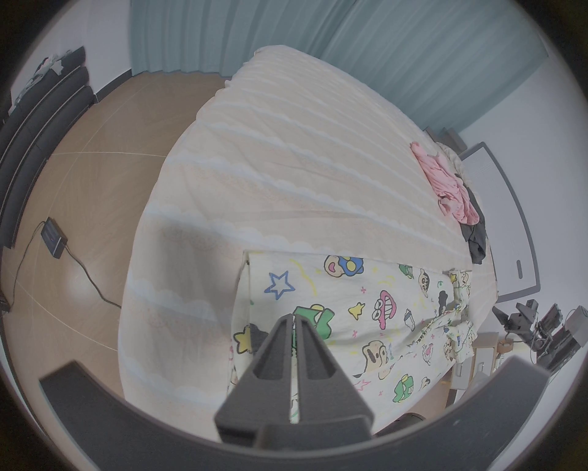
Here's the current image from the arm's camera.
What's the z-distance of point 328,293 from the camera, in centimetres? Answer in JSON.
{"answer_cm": 15.3}
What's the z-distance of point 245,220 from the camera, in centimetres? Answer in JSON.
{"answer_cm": 15.9}
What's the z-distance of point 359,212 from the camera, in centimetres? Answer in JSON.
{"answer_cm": 22.6}
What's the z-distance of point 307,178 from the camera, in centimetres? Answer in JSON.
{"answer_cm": 21.2}
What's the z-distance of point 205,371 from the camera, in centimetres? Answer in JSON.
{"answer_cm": 9.7}
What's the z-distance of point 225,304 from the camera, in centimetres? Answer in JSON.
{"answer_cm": 12.5}
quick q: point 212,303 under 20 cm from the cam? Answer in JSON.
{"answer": true}
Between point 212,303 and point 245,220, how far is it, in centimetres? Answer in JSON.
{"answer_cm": 8.5}
